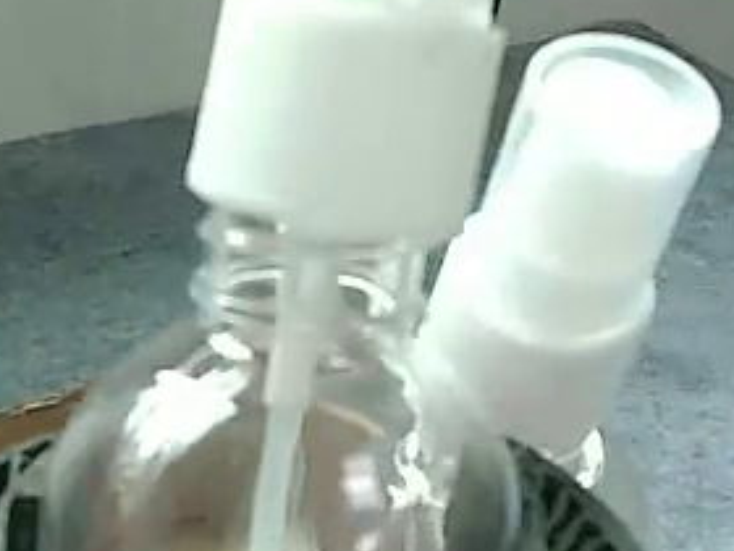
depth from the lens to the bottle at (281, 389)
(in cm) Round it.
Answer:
10
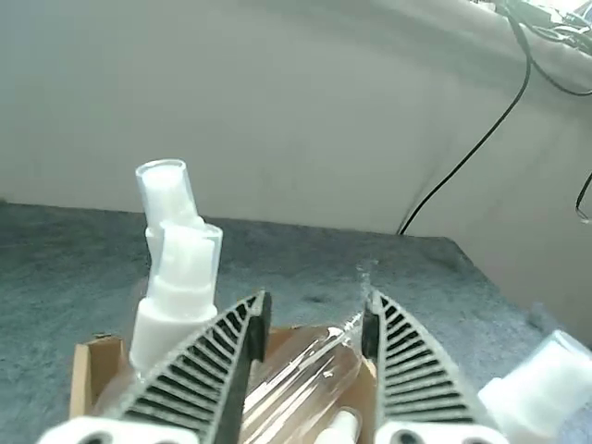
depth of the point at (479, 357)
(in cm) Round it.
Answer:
36
